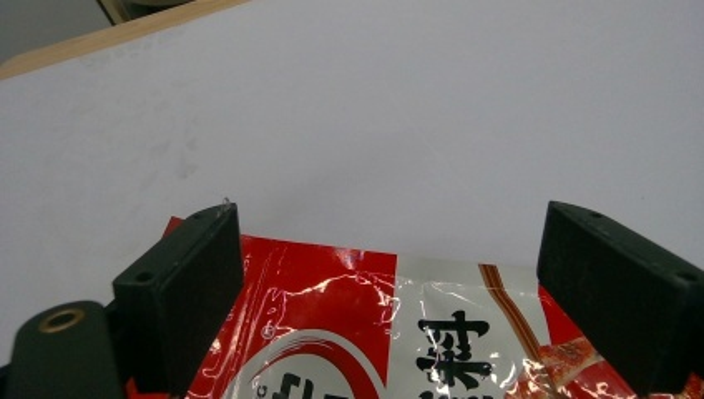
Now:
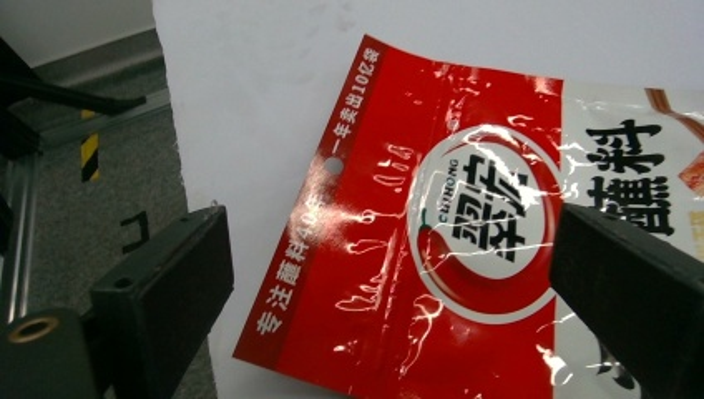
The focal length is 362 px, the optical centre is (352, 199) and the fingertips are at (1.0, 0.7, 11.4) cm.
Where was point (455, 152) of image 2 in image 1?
[266, 372]
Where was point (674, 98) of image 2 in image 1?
[506, 276]
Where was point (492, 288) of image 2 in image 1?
out of view
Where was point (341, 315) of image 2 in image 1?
out of view
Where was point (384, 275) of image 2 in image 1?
out of view
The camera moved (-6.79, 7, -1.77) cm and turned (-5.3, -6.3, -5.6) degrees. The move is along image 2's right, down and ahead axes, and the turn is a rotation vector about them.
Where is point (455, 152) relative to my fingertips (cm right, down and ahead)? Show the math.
In image 1: (266, 372)
Lens distortion: small
Corrected for the turn = (266, 372) rotated by (5.3, 6.3, 5.6) degrees = (296, 323)
Shift in y = 323 − 152 = 171 px
Pixels from centre = 323 − 199 = 124 px
Depth = (focal length × move down − pixels from centre × move ahead) ÷ shift = (362 × 7 − 124 × (-1.77)) ÷ 171 = (2534 − (-219.48)) ÷ 171 = 2753.48 ÷ 171 = 16.1 cm
Right of the camera = (x − centre x) × depth ÷ focal length = (455 − 352) × 16.1 ÷ 362 = 4.6 cm
Down from the camera = (y − centre y) × depth ÷ focal length = (152 − 199) × 16.1 ÷ 362 = -2.1 cm
From the fingertips = (right, down, depth) − fingertips = (4.6, -2.1, 16.1) − (1.0, 0.7, 11.4) = (3.6, -2.8, 4.7) cm
If I closed now, would that point be between the fingertips? no
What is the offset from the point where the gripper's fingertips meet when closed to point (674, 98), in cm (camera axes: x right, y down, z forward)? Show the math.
In image 1: (506, 276)
Lens distortion: small
Corrected for the turn = (506, 276) rotated by (5.3, 6.3, 5.6) degrees = (545, 262)
Shift in y = 262 − 98 = 164 px
Pixels from centre = 262 − 199 = 63 px
Depth = (focal length × move down − pixels from centre × move ahead) ÷ shift = (362 × 7 − 63 × (-1.77)) ÷ 164 = (2534 − (-111.51)) ÷ 164 = 2645.51 ÷ 164 = 16.1 cm
Right of the camera ≈ 14.5 cm
Down from the camera ≈ -4.5 cm
From the fingertips = (right, down, depth) − fingertips = (14.5, -4.5, 16.1) − (1.0, 0.7, 11.4) = (13.5, -5.2, 4.7) cm
If I closed now, would that point be between the fingertips? no
